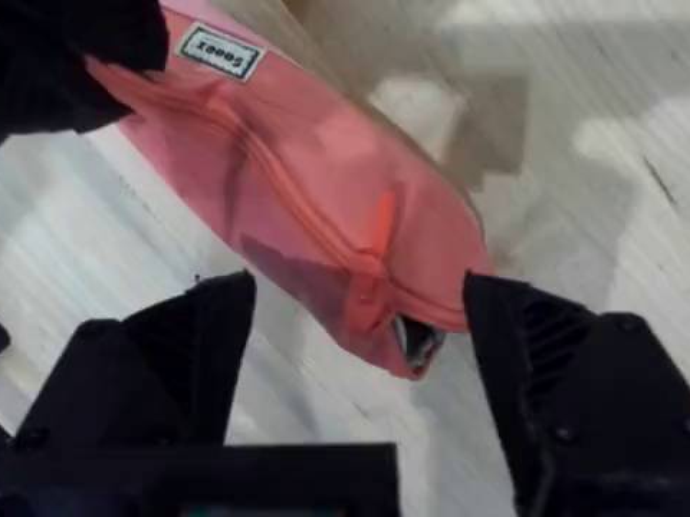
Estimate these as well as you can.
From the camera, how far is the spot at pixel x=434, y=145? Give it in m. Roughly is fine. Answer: 0.27 m
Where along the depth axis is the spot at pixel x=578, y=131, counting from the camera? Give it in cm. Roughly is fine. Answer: 25 cm
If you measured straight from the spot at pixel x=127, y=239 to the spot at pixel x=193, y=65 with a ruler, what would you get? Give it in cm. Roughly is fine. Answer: 14 cm
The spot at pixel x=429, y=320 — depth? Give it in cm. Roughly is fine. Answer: 22 cm
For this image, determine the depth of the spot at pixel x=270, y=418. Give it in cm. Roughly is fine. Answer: 35 cm
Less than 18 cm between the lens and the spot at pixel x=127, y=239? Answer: no
